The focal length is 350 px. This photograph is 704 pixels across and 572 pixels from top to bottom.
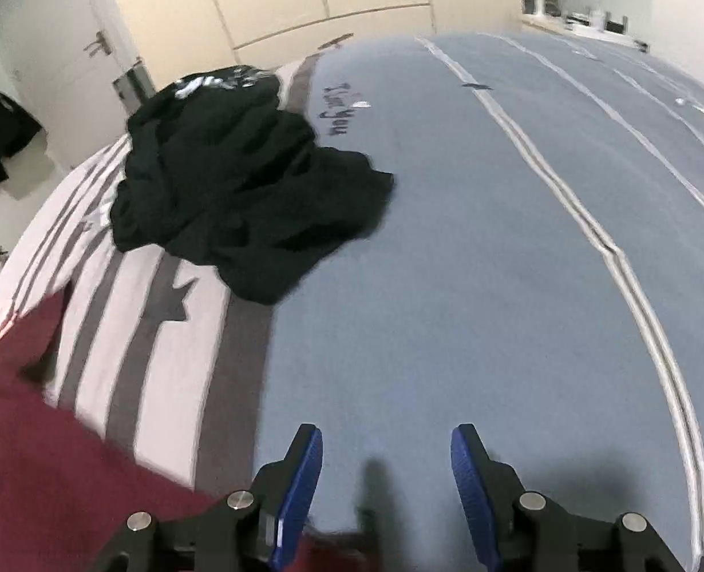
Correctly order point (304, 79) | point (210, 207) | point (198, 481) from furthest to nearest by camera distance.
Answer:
point (304, 79)
point (210, 207)
point (198, 481)

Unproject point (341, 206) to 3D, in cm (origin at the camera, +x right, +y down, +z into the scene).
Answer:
(-0.8, -6.0, 26.2)

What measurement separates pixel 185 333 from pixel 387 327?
14.8 centimetres

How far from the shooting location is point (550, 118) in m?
0.334

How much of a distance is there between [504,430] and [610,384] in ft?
0.222

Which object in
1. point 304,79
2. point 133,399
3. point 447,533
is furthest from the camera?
point 304,79

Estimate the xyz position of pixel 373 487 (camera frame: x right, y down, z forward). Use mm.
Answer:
(9, 95, 148)

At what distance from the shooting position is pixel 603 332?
0.166 m

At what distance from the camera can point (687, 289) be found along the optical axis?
16.5 cm

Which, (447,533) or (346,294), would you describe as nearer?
(447,533)

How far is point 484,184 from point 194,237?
0.806ft

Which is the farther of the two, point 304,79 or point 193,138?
point 304,79

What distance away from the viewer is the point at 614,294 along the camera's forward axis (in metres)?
0.179

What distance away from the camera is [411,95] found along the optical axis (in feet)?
1.385

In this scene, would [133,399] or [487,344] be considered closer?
[487,344]

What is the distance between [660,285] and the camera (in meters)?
0.174

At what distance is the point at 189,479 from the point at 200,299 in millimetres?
134

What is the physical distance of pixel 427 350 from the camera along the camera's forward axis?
18.8 centimetres

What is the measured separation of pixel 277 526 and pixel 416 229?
0.216 meters

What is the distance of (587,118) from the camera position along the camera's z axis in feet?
1.073

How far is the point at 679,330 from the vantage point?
0.151 metres

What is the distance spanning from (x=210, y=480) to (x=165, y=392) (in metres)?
0.076

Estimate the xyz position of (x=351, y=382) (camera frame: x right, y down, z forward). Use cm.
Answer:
(-0.1, 5.2, 18.7)
